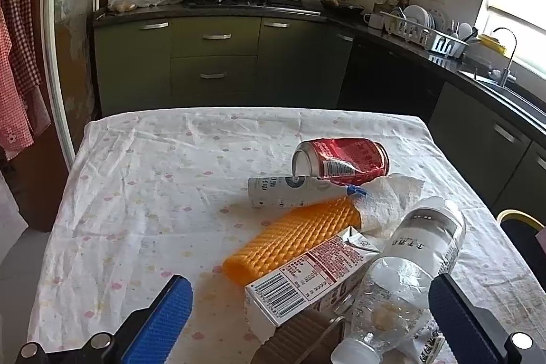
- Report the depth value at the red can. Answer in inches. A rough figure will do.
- 13 inches.
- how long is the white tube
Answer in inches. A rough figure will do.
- 5 inches.
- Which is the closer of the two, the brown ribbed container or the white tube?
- The brown ribbed container.
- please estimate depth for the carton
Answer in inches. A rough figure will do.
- 8 inches.
